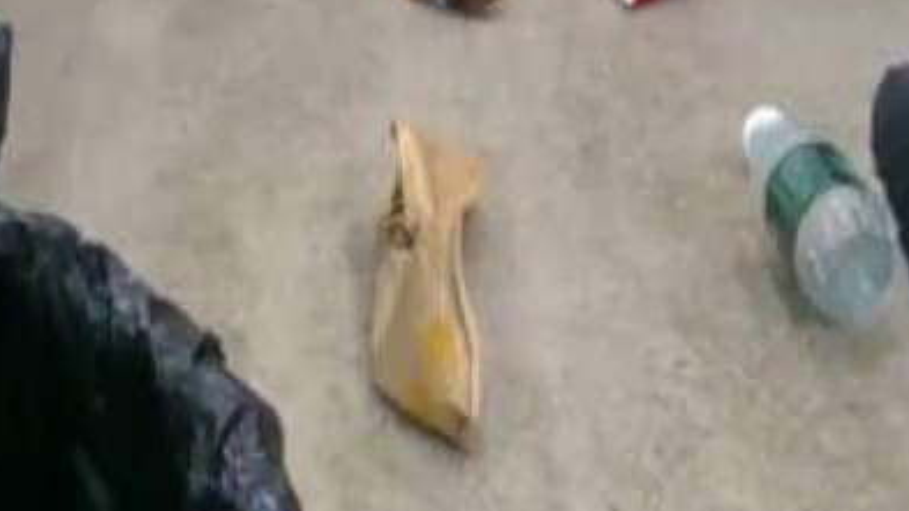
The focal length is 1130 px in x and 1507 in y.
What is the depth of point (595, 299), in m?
0.719
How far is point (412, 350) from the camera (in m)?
0.654
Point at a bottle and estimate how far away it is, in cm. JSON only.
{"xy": [829, 220], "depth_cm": 65.4}
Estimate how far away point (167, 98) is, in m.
0.923
